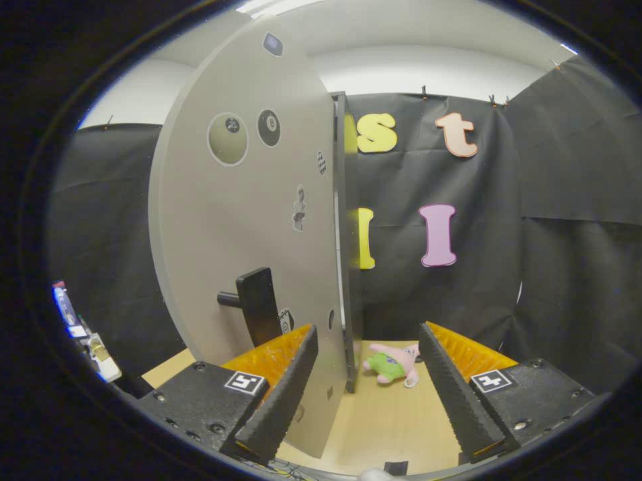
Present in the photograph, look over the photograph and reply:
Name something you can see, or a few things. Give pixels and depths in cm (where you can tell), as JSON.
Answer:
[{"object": "small plush toy", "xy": [393, 364], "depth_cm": 56.1}, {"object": "black handle", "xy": [256, 304]}, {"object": "shoe cabinet door", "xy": [243, 220]}, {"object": "light wooden bench", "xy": [383, 421]}]

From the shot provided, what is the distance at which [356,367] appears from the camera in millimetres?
494

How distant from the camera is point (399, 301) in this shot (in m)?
0.915

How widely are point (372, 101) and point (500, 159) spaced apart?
2.327 ft

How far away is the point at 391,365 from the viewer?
1.834 ft

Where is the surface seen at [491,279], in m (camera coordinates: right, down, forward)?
(0.758, 0.207, 0.731)

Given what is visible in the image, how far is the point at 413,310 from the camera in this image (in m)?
0.899

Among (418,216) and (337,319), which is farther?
(418,216)

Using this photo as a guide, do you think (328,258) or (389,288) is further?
(389,288)

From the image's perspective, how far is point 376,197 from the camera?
2.950ft

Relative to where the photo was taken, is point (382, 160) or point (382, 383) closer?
point (382, 383)

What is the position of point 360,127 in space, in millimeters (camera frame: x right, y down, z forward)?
(157, -617, 876)

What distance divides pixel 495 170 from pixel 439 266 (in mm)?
589

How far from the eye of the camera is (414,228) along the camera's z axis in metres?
0.855

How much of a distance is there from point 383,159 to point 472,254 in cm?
63.4

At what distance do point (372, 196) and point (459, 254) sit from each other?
49.3 centimetres

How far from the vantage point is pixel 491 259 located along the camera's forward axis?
727 millimetres

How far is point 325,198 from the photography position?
382mm
